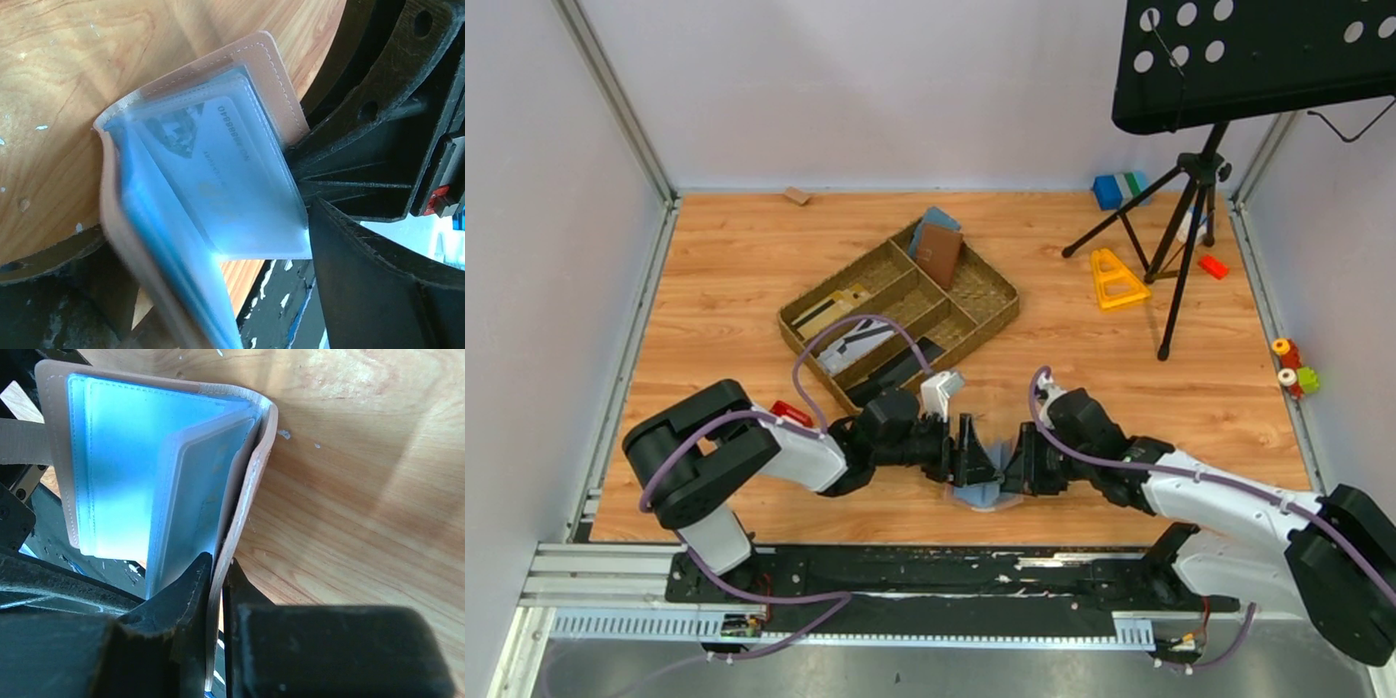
Is the card @ column 210, row 143 at a distance of less than 3 inches from the tips of the gripper fingers? (yes/no)
Answer:
Yes.
